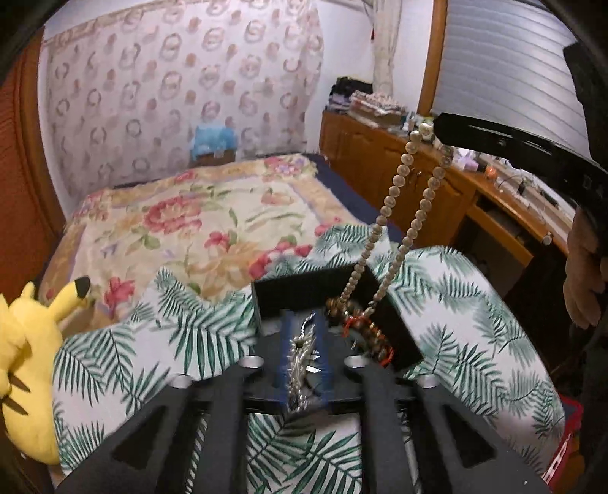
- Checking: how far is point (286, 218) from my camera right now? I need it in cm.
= 88.3
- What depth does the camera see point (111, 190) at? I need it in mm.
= 894
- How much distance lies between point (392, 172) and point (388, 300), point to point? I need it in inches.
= 56.2
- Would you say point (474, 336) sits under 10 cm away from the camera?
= No
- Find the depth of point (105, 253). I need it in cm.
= 63.8
